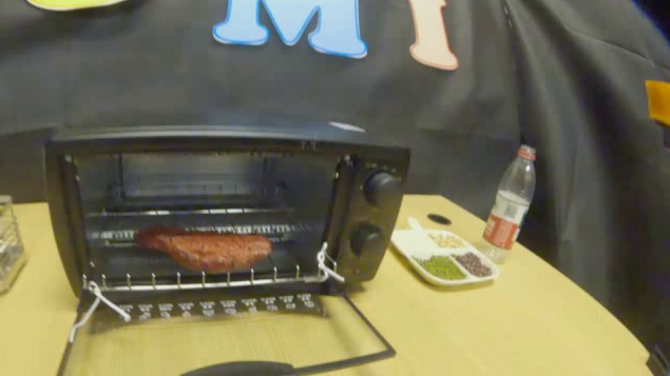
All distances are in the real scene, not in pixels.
> Judging from the image, how far is the spot at (343, 225) from the spot at (54, 16)?
67.4 centimetres
> How far is the spot at (343, 225) from where the picture was taken?
36.6 centimetres
> Which one's nearer, the spot at (61, 228) or the spot at (213, 58)?
the spot at (61, 228)
> I want to know how far the spot at (259, 72) is from the camera.
65.0 centimetres
> Give me the range from the camera to the spot at (54, 16).
40.3 centimetres
> How far is the spot at (82, 279) from me, looking through this camera?
26.0 centimetres
> Guess how far the spot at (68, 162) is from the lens.
21.8 centimetres
